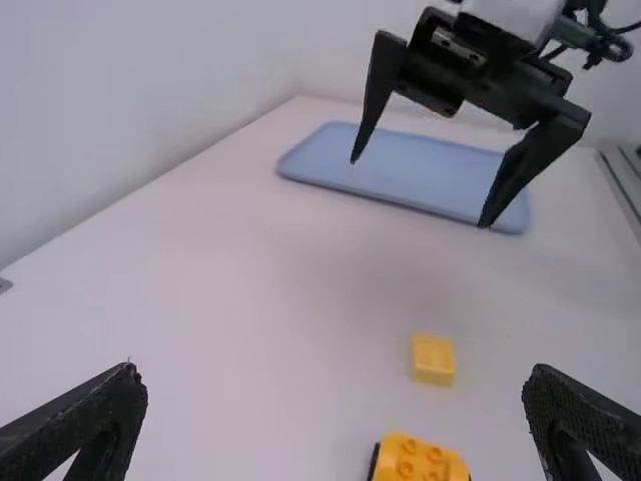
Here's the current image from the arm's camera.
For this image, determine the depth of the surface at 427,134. 0.795 metres
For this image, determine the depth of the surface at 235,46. 0.700 metres
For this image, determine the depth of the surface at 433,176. 0.632 metres
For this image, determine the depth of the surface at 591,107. 0.756 metres
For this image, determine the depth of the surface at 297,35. 0.890 metres
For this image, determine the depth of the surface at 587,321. 0.396 metres
